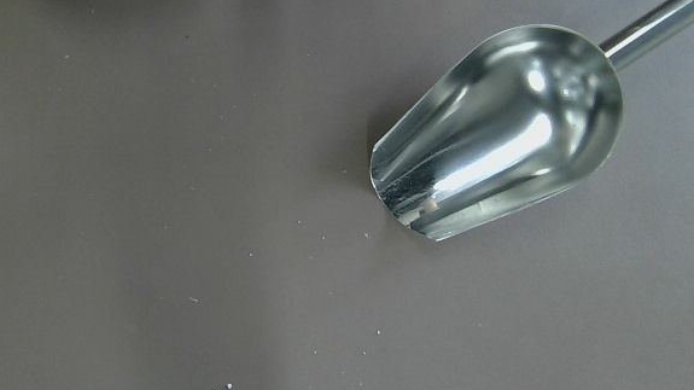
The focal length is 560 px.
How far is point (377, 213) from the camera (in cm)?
35.7
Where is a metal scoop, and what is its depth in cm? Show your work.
Location: (523, 117)
Endpoints: (510, 29), (574, 183)
Size in the image = √((574 - 510)² + (183 - 29)²) = 167 px
True size ≈ 9.7 cm
Distance = focal length × true size / size in the image = 560 × 9.7 / 167 = 32.5 cm
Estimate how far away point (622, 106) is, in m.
0.312
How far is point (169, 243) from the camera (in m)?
0.359
